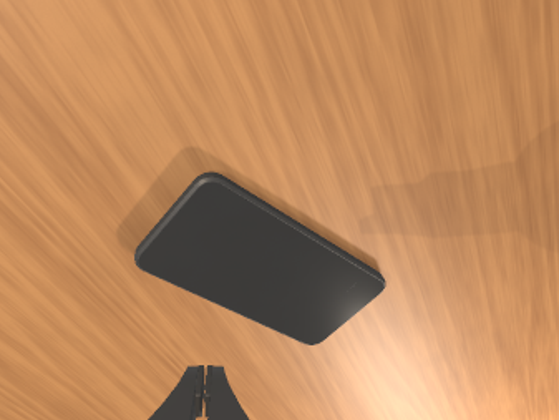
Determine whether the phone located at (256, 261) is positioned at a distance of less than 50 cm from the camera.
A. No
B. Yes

B

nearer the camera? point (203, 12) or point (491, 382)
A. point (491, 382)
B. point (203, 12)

B

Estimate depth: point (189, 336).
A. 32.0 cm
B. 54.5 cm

A

